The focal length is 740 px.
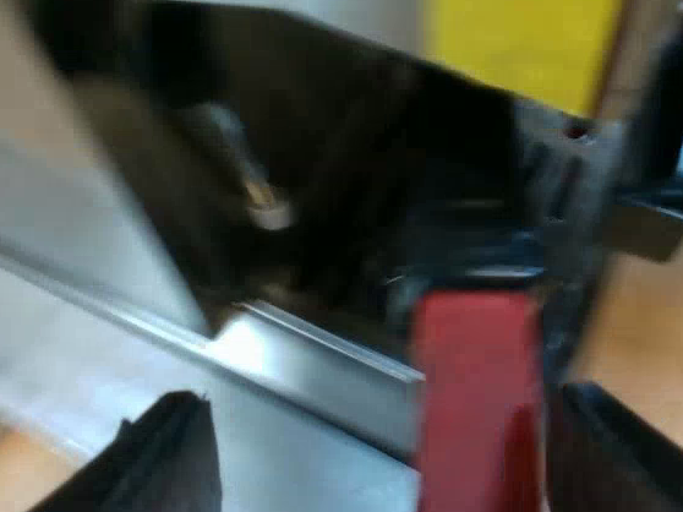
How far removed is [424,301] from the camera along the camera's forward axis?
133mm

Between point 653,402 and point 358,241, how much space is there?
0.482ft

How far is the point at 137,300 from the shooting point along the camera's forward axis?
27.8 cm

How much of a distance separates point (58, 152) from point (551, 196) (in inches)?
7.52

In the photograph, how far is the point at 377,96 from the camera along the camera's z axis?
1.097ft

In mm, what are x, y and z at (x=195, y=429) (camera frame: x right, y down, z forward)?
(-22, 26, 112)

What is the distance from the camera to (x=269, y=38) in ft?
0.782

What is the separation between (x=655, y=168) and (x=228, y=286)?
158 millimetres

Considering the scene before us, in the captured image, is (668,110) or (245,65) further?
(245,65)

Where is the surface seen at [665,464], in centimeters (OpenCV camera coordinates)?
(3.9, 2.5, 8.8)

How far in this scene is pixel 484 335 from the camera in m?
0.129

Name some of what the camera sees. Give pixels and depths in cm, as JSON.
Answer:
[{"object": "red-ended dark handle", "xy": [476, 413], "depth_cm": 12.4}, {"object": "steel espresso machine", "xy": [323, 370], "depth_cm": 27.0}]

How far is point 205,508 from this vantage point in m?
0.117

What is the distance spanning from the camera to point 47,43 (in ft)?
0.559

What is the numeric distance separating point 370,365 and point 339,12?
171 mm

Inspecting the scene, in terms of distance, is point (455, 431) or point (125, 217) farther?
point (125, 217)

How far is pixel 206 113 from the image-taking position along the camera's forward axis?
21.7 cm

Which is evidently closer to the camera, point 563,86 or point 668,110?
point 563,86
